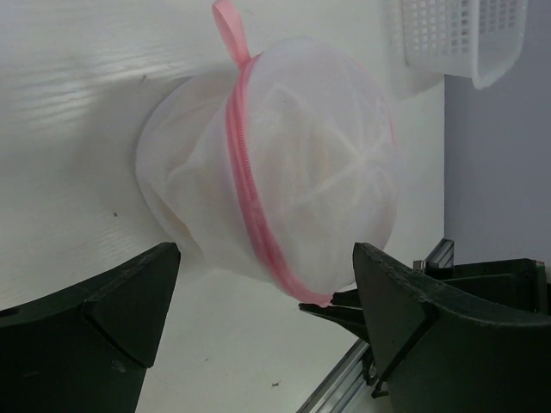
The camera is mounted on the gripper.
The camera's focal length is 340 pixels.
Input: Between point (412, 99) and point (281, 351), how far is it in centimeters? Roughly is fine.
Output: 42 cm.
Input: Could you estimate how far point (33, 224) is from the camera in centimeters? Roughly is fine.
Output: 20 cm.
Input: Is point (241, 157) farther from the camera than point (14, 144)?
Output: No.
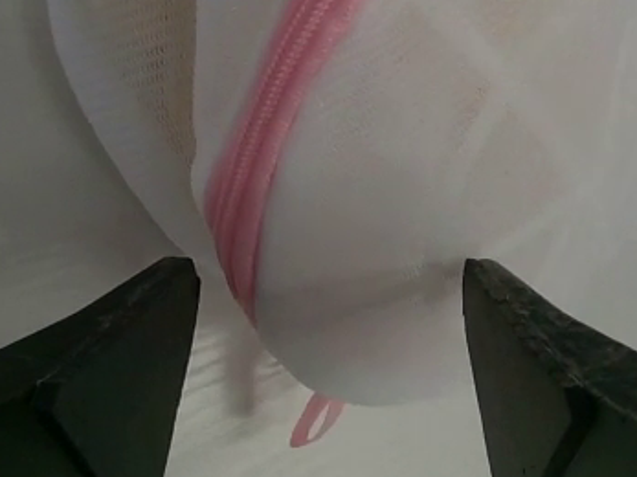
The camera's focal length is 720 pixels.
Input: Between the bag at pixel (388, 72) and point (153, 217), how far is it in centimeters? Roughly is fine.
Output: 8 cm.
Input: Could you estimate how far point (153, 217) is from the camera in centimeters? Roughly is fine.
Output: 18 cm.
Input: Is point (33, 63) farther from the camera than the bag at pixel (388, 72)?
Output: Yes.
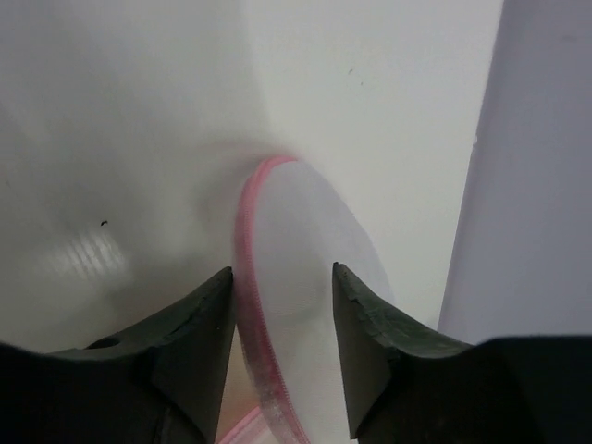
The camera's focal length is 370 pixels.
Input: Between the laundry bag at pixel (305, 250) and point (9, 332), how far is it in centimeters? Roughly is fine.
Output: 16 cm.
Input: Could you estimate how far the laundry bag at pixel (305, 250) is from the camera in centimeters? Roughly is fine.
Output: 25 cm.
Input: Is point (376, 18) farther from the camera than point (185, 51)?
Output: Yes.
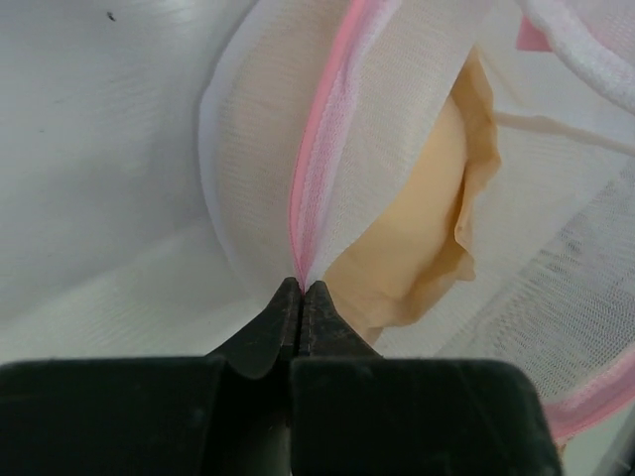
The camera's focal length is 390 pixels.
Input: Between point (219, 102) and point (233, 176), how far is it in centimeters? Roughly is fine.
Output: 3 cm.
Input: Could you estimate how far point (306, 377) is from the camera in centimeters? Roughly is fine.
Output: 3 cm.
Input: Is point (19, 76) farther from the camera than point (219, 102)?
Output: No.
